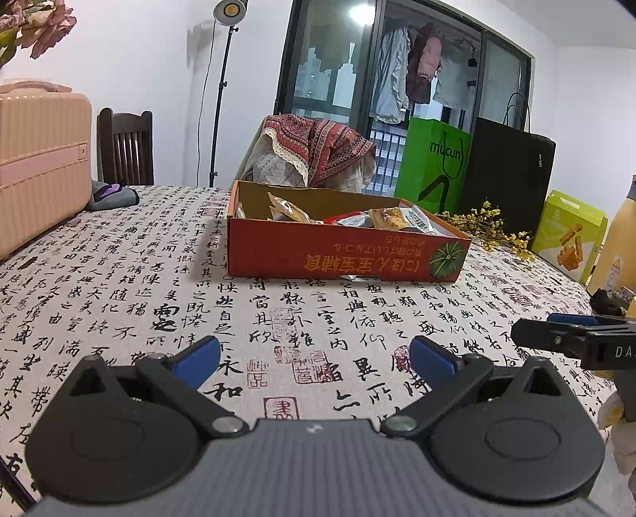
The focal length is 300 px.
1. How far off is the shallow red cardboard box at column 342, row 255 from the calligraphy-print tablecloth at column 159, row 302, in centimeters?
20.6 centimeters.
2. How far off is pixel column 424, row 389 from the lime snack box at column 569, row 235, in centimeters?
69.0 centimeters.
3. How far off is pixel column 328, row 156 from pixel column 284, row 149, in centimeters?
19.1 centimeters.
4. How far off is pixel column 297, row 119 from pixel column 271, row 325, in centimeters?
124.2 centimeters.
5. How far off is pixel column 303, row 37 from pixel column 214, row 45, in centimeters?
66.2 centimeters.
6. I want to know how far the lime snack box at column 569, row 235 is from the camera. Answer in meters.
0.558 meters.
